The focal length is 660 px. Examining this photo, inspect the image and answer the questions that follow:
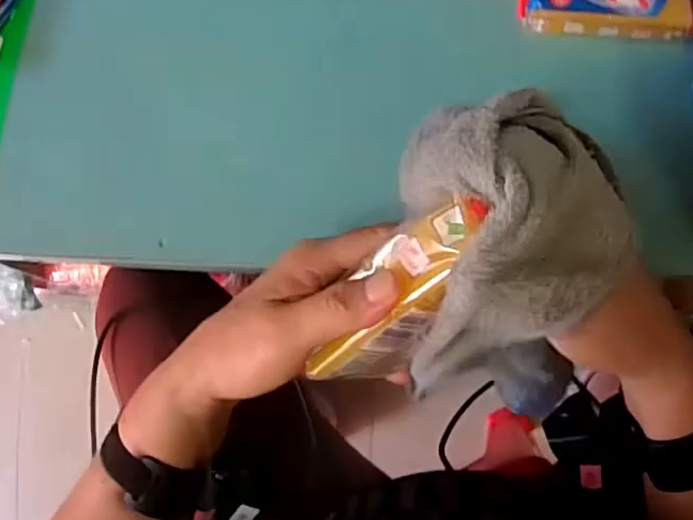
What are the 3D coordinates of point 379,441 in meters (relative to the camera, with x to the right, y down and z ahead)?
(0.048, 0.272, 0.961)

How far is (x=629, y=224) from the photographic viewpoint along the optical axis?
0.254 meters

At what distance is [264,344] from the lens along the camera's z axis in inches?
11.08

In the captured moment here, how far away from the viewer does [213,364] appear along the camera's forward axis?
29.7cm

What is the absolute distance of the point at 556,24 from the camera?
1.257 feet

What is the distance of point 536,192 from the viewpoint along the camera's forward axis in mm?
234

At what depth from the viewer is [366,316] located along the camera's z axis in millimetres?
266

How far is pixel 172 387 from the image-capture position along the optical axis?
1.015ft

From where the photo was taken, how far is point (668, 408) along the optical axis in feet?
0.891

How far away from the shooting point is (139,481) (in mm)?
321

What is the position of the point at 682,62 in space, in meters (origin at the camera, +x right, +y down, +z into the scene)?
(0.223, -0.128, 0.381)
